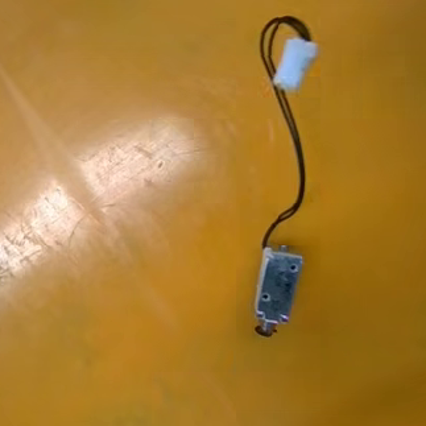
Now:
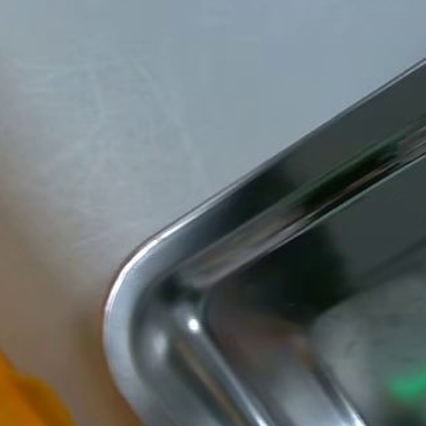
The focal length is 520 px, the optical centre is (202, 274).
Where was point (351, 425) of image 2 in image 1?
out of view
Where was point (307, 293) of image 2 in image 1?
out of view
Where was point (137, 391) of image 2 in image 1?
out of view
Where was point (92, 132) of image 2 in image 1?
out of view
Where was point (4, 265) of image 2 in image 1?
out of view
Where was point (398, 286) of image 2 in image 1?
out of view
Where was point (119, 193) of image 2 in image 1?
out of view
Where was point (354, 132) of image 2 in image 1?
out of view
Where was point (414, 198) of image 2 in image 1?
out of view
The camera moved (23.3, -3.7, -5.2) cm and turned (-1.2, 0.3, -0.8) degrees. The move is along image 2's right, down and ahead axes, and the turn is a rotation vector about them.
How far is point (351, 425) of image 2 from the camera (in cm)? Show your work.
In image 1: out of view, so can't triangulate
Estimated depth ≈ 19.8 cm
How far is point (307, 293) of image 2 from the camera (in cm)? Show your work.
In image 1: out of view, so can't triangulate
Estimated depth ≈ 18.4 cm
